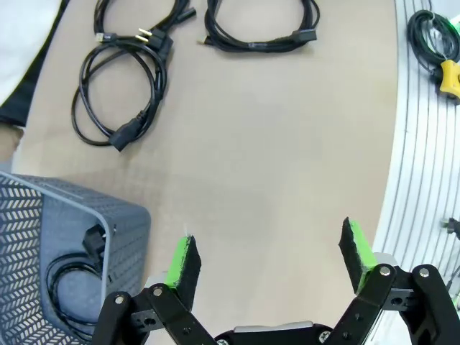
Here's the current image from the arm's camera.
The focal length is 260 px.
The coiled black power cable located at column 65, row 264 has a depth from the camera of 346 mm.
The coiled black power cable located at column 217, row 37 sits 321 mm from the camera.
